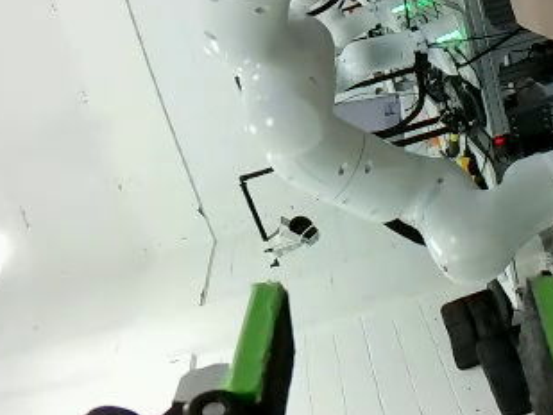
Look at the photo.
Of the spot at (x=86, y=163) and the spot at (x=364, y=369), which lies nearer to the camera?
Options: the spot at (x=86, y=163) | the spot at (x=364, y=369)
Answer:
the spot at (x=364, y=369)
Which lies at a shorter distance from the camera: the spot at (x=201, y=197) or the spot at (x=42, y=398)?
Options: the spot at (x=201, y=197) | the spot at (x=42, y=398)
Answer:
the spot at (x=42, y=398)
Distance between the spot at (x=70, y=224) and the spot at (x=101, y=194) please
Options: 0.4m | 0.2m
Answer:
0.4m
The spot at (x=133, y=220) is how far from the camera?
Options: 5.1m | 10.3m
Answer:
5.1m
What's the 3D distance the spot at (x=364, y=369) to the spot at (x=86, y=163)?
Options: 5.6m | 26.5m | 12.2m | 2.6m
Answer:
2.6m
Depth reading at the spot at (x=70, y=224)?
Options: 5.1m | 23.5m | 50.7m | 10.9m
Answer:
5.1m
